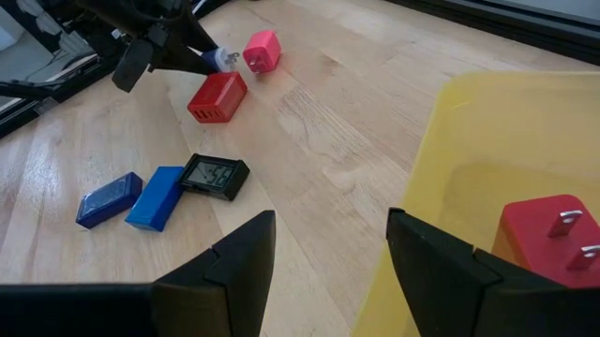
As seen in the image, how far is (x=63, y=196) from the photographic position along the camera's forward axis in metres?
0.36

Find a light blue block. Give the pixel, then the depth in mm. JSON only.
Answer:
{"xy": [157, 196], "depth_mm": 273}

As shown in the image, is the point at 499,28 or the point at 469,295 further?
the point at 499,28

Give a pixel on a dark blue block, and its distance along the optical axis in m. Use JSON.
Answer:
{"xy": [111, 198], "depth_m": 0.294}

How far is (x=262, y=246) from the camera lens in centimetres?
8.2

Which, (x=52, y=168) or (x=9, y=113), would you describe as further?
(x=9, y=113)

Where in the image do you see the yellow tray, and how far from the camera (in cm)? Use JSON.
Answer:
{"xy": [470, 140], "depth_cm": 19.3}

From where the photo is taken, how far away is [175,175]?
0.28 meters

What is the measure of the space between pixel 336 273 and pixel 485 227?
0.305 feet

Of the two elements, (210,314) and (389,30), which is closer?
(210,314)

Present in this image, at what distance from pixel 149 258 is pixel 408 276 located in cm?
23.2

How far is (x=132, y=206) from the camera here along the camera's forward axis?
0.30 meters

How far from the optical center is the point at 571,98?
148 mm

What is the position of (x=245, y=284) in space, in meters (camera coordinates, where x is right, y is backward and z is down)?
(-0.013, -0.069, 0.026)

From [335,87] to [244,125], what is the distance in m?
0.10

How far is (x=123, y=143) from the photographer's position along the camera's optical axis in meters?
0.39

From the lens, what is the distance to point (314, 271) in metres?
0.20

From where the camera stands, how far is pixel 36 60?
3459mm

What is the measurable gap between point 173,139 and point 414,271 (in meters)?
0.33

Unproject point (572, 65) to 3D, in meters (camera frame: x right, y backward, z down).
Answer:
(0.202, -0.224, -0.079)
